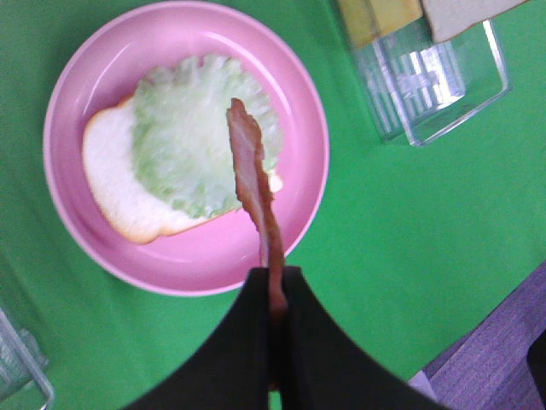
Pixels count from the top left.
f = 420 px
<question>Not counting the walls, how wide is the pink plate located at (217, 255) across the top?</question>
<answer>~8.0in</answer>
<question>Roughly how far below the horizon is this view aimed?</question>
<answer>~65°</answer>
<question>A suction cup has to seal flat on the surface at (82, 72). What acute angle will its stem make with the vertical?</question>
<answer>~57°</answer>
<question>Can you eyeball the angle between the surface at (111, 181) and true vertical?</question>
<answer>~89°</answer>
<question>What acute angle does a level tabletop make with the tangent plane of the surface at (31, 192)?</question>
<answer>~0°</answer>
